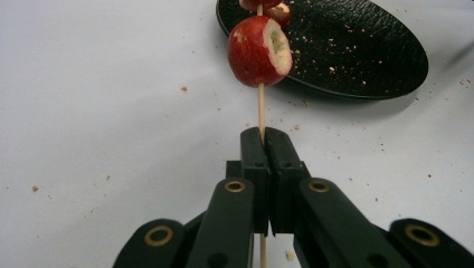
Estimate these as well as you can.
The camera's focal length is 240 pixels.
Q: Hey, how wide's the red cored fruit at pixel (258, 55)? In cm, please. Roughly is fine. Digits only.
A: 2
Q: Which one is deeper in the image, the red cored fruit at pixel (258, 55) or the crumb-strewn black plate?
A: crumb-strewn black plate
Q: what's the real distance the crumb-strewn black plate at pixel (361, 59) to the red cored fruit at pixel (258, 55)
In cm, please. Roughly is fine. Digits only.
A: 19
